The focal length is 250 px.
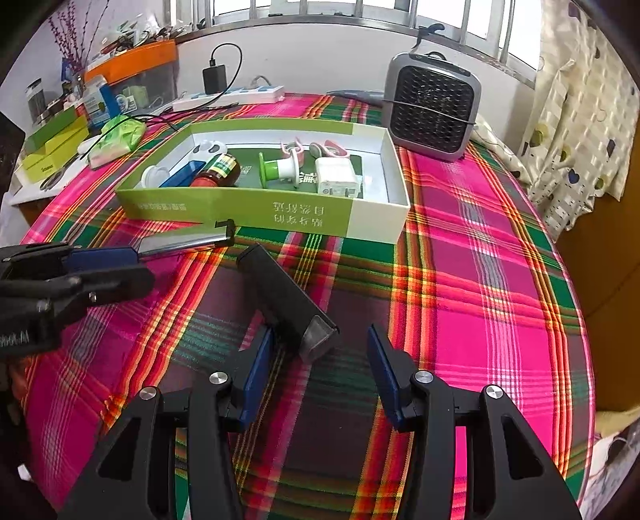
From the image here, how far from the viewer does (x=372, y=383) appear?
0.113 meters

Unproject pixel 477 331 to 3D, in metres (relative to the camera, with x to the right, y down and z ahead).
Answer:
(0.101, 0.040, 0.130)

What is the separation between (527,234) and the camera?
7.73 inches

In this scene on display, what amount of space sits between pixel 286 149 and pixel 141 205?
0.147 metres

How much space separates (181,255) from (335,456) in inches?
6.24

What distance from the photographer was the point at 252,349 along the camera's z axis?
0.094 meters

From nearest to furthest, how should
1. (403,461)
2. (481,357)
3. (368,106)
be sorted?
(403,461) → (481,357) → (368,106)

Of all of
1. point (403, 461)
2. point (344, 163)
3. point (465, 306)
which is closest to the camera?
point (403, 461)

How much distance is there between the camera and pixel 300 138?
0.818 feet

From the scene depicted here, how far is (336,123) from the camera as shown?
233 millimetres

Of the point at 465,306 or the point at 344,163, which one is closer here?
the point at 465,306

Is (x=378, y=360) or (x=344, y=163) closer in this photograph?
(x=378, y=360)

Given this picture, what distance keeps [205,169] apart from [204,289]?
0.314 feet

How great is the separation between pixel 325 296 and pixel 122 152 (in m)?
0.395

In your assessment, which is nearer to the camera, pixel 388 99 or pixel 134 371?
pixel 134 371

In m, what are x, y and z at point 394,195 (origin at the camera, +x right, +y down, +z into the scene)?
(0.061, -0.058, 0.184)

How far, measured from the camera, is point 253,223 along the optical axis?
17.0 cm

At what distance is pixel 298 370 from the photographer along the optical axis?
4.58 inches

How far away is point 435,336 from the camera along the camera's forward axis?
0.129 meters

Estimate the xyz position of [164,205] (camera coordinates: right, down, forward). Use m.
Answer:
(-0.120, -0.050, 0.161)

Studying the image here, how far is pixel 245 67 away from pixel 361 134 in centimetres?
54.4

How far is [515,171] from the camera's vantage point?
377mm

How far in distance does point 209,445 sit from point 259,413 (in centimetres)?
5.9
